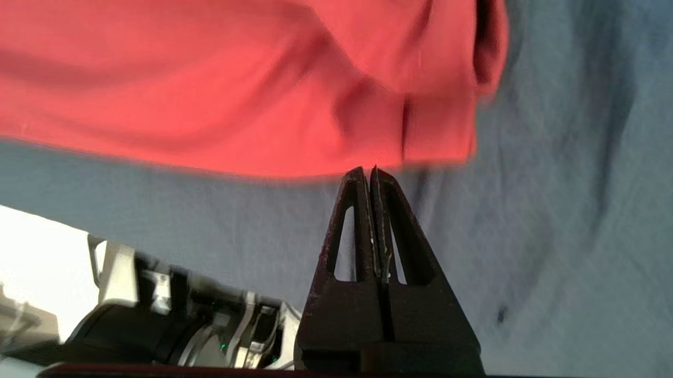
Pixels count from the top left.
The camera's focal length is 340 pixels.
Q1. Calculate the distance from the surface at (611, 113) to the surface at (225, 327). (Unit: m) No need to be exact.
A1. Approximately 0.76 m

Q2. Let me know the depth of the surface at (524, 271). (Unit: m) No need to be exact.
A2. Approximately 0.16 m

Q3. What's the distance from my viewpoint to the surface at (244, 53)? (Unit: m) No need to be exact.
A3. Approximately 0.15 m

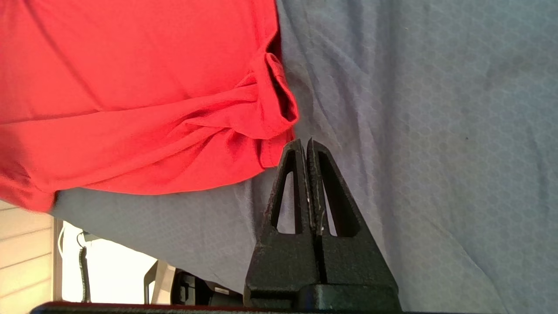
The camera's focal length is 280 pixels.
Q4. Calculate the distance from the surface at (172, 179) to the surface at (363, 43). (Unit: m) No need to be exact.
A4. Approximately 0.21 m

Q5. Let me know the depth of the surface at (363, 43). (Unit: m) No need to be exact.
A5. Approximately 0.19 m

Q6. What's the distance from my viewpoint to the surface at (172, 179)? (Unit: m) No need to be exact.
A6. Approximately 0.28 m

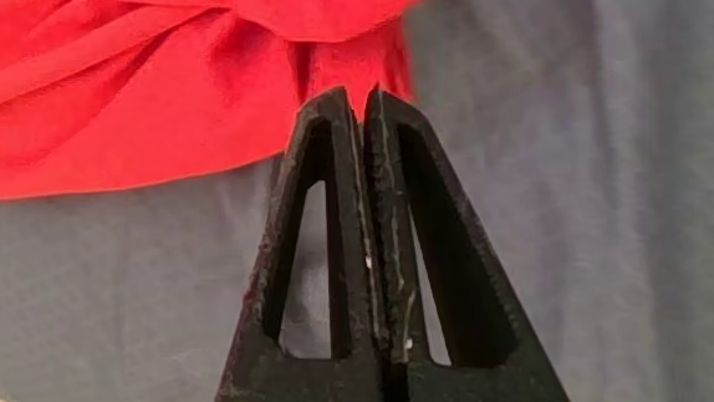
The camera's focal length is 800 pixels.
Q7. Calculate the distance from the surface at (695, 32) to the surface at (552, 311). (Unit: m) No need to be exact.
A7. Approximately 0.08 m

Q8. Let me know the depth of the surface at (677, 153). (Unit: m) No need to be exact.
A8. Approximately 0.22 m

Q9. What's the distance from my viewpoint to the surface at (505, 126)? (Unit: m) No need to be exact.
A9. Approximately 0.22 m

